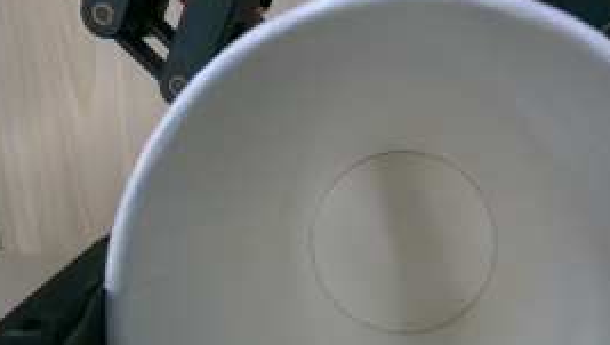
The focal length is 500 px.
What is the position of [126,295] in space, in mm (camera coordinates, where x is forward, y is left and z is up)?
(69, 24, -17)

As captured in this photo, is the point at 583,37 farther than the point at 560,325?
No

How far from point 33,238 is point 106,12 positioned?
0.191 m

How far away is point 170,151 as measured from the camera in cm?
6.6

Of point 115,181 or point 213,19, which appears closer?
point 213,19

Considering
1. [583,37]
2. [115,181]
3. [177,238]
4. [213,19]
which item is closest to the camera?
[583,37]

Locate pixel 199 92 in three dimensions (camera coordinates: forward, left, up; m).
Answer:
(0.062, 0.013, 0.010)

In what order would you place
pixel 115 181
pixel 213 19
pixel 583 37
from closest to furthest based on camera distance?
pixel 583 37, pixel 213 19, pixel 115 181

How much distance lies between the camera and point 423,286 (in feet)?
0.436

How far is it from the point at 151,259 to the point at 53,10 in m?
0.266

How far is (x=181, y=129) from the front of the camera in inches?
2.56

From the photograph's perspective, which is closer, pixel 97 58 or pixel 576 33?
pixel 576 33

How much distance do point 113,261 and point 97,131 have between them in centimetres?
21.5

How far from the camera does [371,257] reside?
0.137m

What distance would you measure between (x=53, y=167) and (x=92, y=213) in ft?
0.119

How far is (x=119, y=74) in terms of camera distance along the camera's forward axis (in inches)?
10.48

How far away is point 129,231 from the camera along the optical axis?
67 mm

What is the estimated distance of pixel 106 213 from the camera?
9.98 inches

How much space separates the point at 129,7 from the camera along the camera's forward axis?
116 mm

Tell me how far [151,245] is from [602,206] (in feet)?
0.215

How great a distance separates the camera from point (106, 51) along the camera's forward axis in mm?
272

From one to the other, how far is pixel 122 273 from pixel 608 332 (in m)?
0.073

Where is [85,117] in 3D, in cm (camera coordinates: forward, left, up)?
(26.8, 11.3, 2.8)
